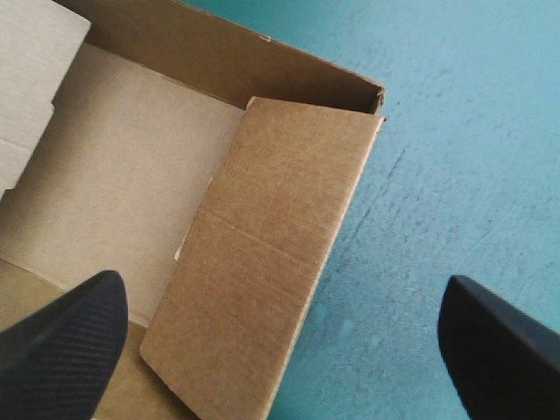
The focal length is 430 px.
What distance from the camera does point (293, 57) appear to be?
9.64 inches

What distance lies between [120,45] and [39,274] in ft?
0.594

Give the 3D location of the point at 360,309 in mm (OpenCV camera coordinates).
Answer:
(58, 86, 313)

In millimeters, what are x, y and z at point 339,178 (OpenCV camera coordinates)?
(31, -6, 221)

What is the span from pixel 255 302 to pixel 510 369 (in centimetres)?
15.1

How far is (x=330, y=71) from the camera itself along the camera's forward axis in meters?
0.242

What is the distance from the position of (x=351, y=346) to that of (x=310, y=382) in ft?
0.126

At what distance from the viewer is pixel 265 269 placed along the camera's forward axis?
0.229 m

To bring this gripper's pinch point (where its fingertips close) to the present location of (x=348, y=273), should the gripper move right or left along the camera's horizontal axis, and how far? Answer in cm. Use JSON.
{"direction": "right", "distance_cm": 5.0}

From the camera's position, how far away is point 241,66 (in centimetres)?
28.1

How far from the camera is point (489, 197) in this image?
0.326 metres

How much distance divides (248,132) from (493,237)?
19.7 centimetres

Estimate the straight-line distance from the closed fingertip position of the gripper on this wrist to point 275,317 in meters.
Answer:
0.099

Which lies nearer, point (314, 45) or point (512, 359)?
point (512, 359)

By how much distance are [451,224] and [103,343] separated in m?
0.276

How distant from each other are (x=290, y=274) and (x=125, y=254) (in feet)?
0.520

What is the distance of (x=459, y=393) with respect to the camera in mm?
111

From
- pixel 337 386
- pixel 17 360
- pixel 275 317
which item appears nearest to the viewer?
pixel 17 360

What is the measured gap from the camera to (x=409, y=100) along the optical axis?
0.342 m

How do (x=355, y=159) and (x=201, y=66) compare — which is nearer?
(x=355, y=159)

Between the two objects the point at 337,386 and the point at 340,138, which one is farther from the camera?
the point at 337,386

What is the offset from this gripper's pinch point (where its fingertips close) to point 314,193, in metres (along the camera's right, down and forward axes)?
(0.017, -0.030, 0.105)

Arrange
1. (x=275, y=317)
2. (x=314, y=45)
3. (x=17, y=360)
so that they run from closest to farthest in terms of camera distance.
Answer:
(x=17, y=360) → (x=275, y=317) → (x=314, y=45)

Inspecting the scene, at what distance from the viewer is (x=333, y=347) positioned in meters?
0.309

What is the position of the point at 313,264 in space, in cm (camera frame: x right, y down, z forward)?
(1.7, 3.7, 21.3)

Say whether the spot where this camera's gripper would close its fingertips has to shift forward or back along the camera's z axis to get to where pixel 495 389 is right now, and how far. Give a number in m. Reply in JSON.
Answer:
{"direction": "back", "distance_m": 0.027}

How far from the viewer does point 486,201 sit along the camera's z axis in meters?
0.326
